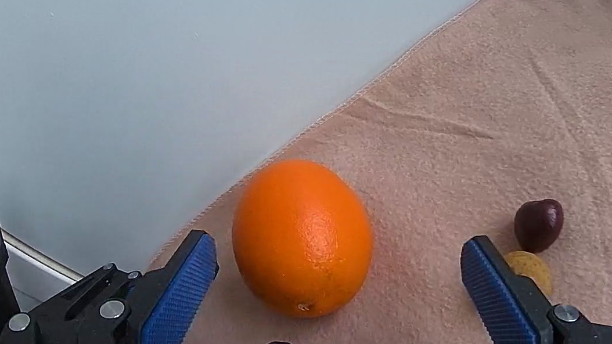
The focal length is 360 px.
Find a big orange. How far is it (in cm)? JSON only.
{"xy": [301, 227], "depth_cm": 13.5}
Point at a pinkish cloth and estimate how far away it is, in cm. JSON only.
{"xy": [572, 85], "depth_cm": 17.2}
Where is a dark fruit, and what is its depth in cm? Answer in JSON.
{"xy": [540, 219], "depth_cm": 12.9}
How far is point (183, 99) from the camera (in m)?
0.18
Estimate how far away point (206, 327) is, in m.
0.18
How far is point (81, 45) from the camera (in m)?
0.13
